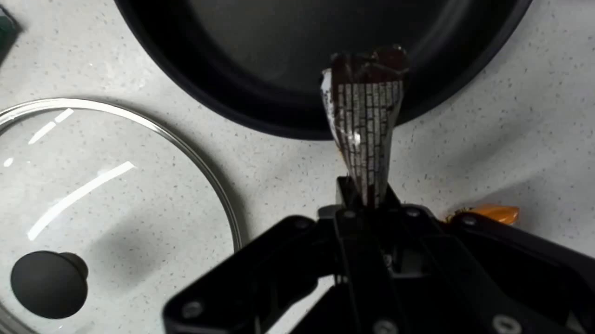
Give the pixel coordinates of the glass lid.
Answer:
(153, 199)

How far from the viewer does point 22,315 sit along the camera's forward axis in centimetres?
34.5

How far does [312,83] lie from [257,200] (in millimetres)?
115

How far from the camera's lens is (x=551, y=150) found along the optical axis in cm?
29.2

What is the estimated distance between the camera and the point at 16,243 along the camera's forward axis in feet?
1.066

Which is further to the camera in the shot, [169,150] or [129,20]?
[169,150]

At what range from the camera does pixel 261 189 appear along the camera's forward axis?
30.7 centimetres

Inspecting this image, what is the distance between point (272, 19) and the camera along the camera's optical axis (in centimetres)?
26.3

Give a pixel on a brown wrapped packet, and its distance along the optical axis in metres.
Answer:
[365,120], 0.132 metres

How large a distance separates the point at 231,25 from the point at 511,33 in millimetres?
195

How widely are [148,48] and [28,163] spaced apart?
183 mm

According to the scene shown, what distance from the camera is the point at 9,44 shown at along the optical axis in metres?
0.280

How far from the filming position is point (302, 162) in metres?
0.300

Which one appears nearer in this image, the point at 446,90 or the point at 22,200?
the point at 446,90

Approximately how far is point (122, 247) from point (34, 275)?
0.074m

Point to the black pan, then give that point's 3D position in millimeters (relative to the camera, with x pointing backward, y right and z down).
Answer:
[274,41], at (-266, -21, -95)

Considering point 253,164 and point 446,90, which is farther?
point 253,164

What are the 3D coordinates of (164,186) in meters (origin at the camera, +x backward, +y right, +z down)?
(-0.307, -0.124, 0.021)

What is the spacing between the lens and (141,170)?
304mm

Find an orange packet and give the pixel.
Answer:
(499, 213)

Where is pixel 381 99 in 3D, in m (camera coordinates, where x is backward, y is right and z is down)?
(-0.130, 0.031, -0.024)
